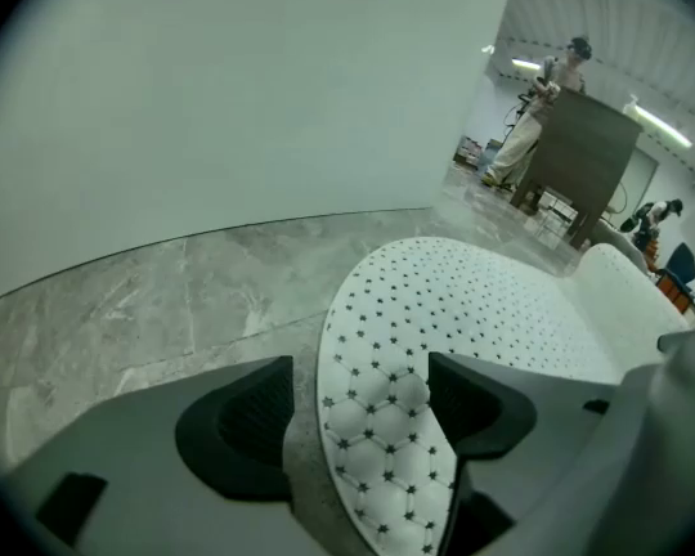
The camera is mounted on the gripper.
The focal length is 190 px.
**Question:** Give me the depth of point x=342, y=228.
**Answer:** 23.8 centimeters

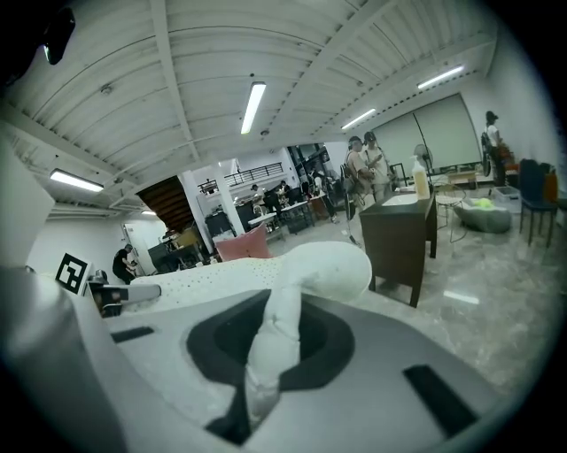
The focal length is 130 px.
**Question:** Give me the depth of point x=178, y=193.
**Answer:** 330.7 centimeters

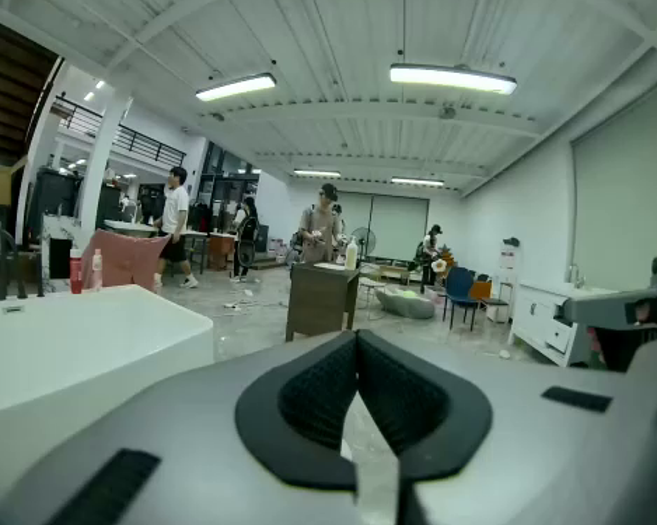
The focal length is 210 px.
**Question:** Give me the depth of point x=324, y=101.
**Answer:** 239.0 centimeters

